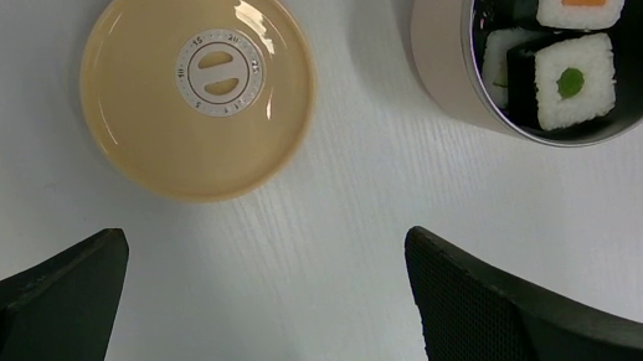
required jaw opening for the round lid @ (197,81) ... 4.5 inches
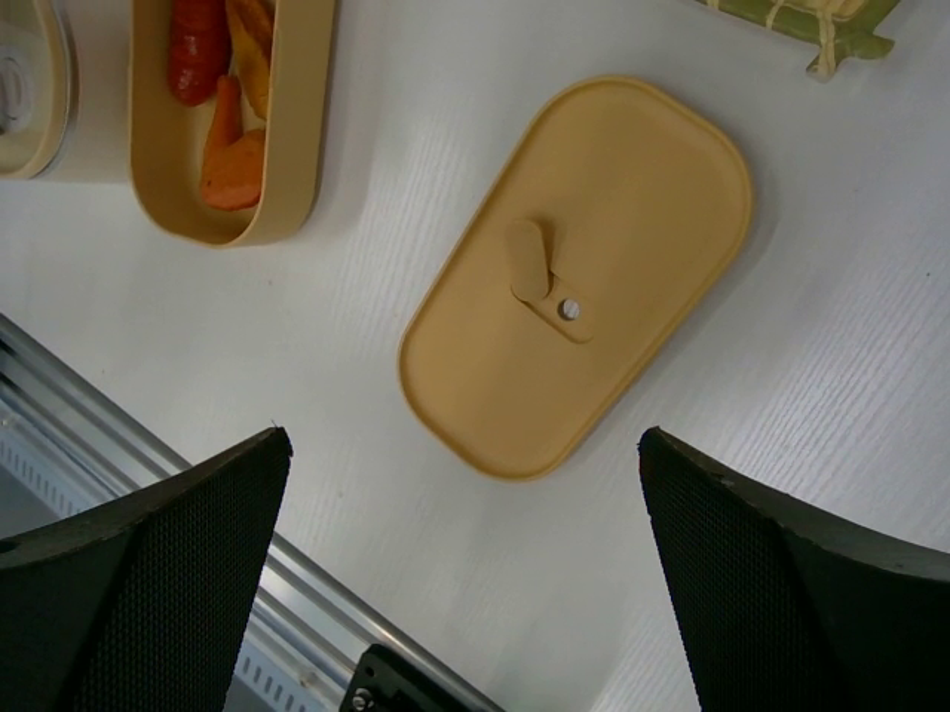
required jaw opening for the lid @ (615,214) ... 4.0 inches
